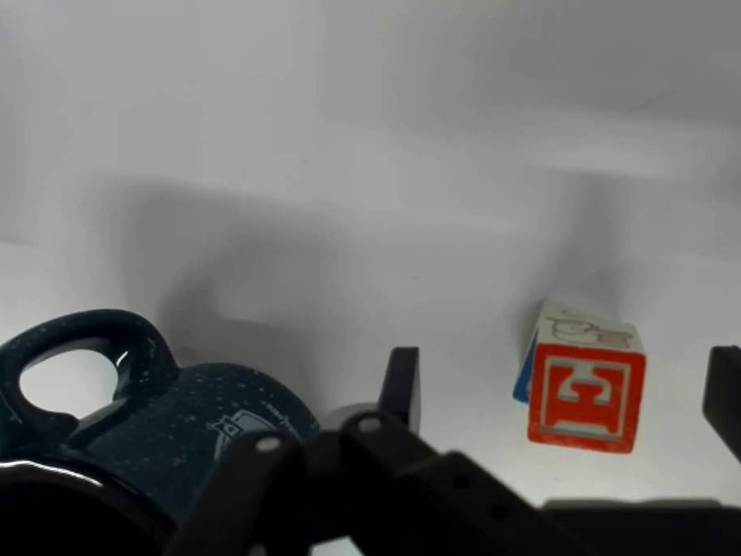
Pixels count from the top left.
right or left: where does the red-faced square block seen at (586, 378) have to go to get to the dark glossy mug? left
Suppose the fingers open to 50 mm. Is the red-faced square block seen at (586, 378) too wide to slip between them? no
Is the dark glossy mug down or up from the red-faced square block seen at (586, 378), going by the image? down
